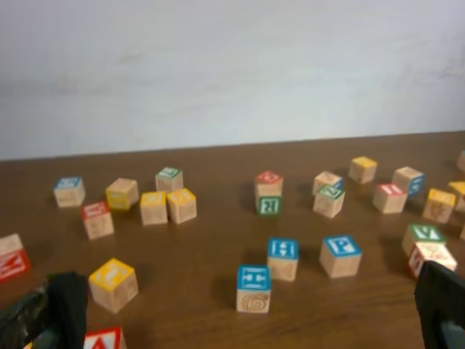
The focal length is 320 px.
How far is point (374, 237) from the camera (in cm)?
39.8
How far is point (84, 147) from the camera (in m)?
0.59
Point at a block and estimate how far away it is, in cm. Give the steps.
Pixel: (112, 281)
Edges: (96, 300), (132, 267)
Apparent size = √((132 − 96)² + (300 − 267)²) = 49 px
Actual size ≈ 4.5 cm
Distance from the camera = focal length × actual size ÷ apparent size = 320 × 4.5 ÷ 49 = 29.4 cm
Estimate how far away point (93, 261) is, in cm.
35.4
